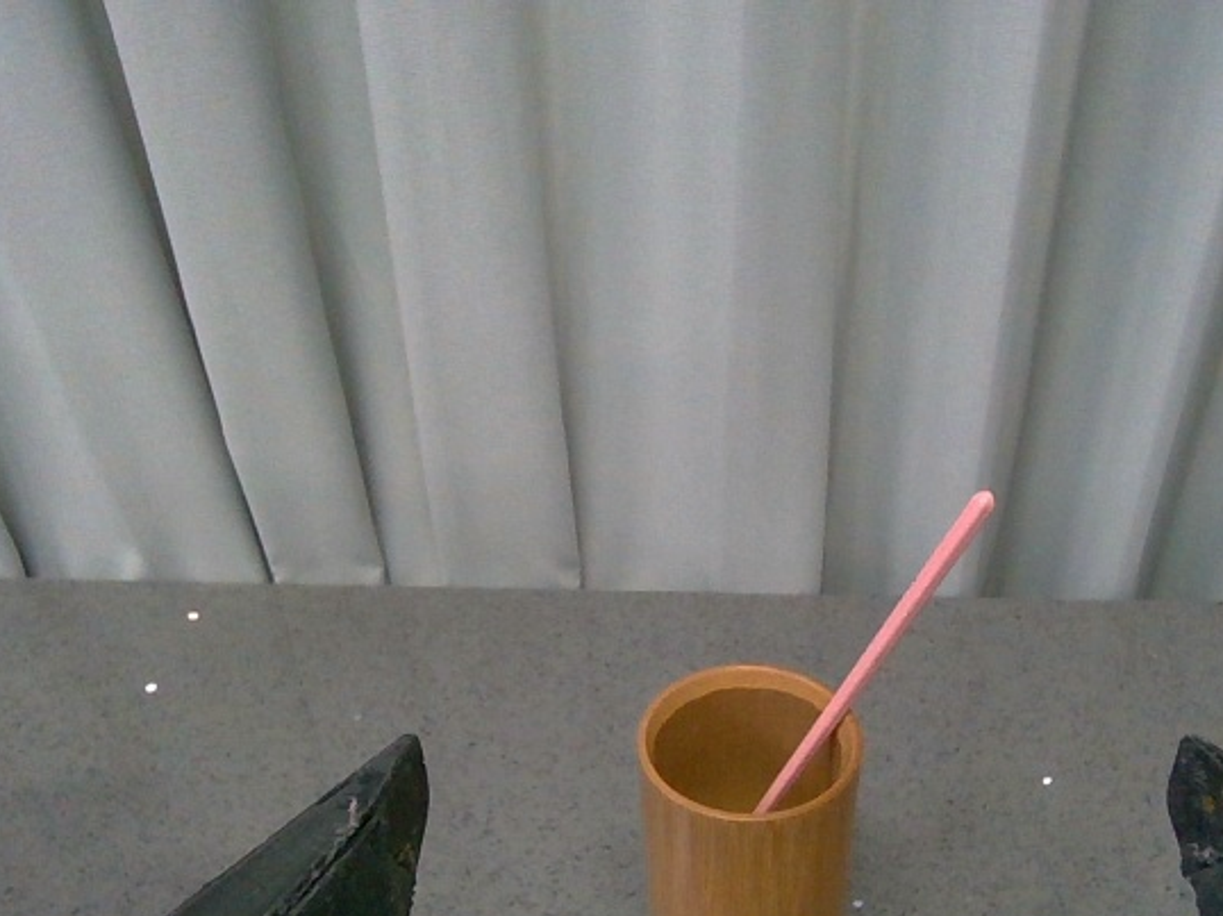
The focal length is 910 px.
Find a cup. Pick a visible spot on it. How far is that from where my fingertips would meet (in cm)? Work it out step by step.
Where the fingertips would meet: pixel (777, 759), depth ≈ 10.0 cm
Cup: pixel (746, 887), depth ≈ 31.1 cm
Forward = object depth - fingertip depth = 31.1 - 10.0 = 21.1 cm
Right of the fingertips ≈ 0.6 cm
Down from the fingertips ≈ 9.1 cm
Distance = sqrt(forward^2 + right^2 + down^2) = sqrt(21.1^2 + 0.6^2 + 9.1^2) = 23.0 cm
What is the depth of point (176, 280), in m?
0.544
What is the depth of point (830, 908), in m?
0.336
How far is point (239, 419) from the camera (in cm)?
56.7
